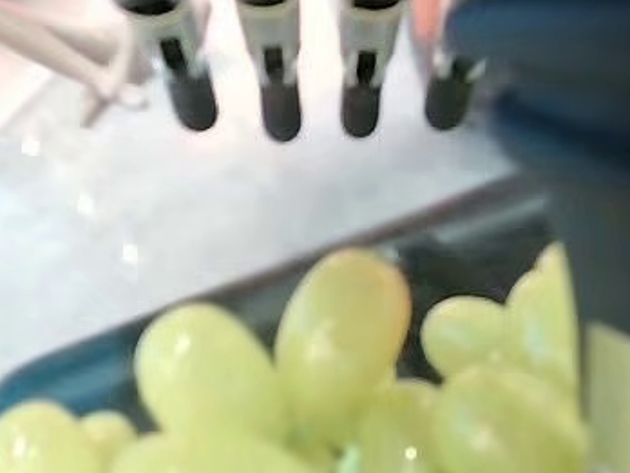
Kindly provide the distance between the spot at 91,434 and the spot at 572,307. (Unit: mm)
I'd say 97 millimeters.
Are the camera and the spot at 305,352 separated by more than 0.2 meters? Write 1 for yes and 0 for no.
0
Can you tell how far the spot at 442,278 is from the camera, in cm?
Roughly 19.1 centimeters.
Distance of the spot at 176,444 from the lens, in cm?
I'd estimate 9.6 centimeters.
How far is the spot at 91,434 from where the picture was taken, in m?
It's 0.116 meters away.
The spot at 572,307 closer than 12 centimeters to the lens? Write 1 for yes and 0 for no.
1
